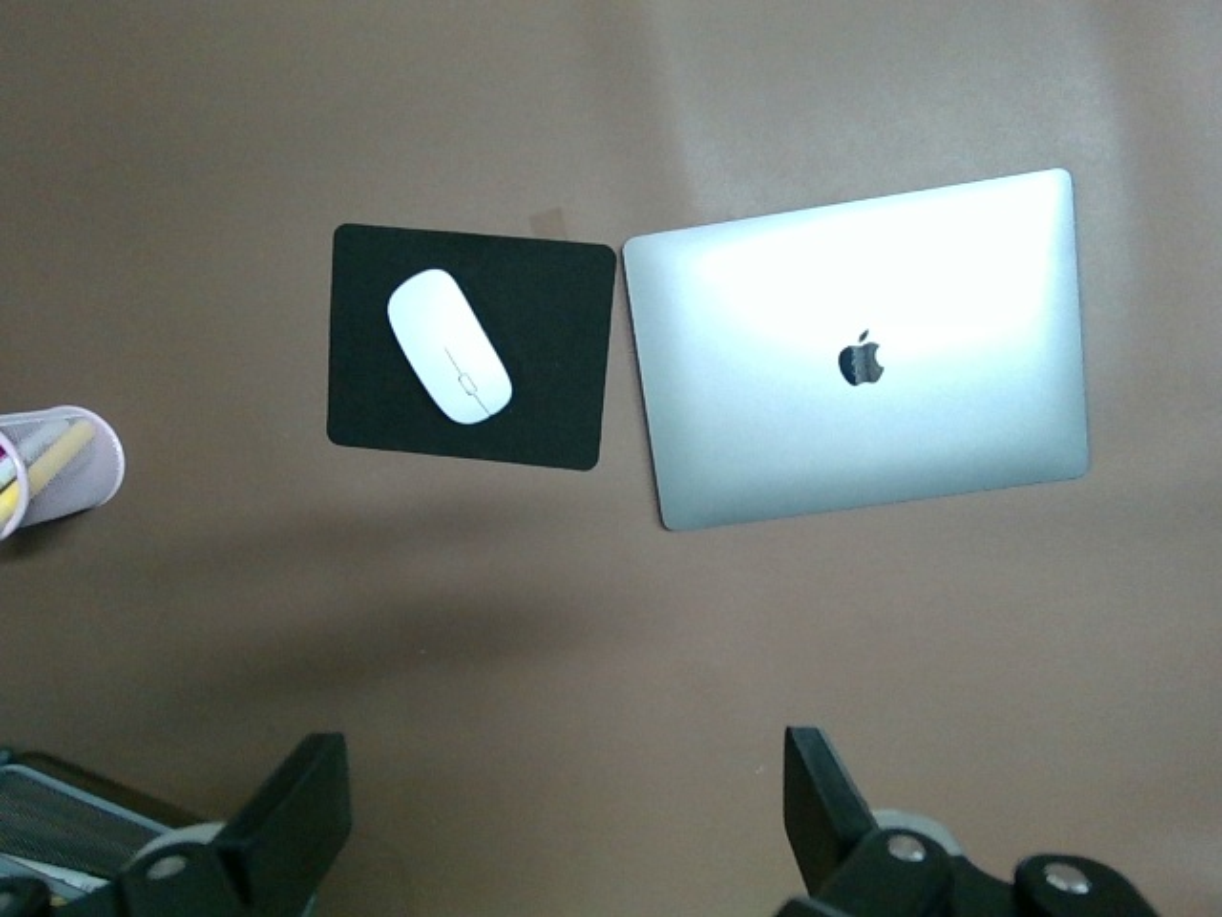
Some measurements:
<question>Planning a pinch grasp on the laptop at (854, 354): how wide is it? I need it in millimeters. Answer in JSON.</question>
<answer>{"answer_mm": 210}</answer>
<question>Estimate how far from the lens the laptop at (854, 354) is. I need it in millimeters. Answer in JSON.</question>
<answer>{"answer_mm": 516}</answer>
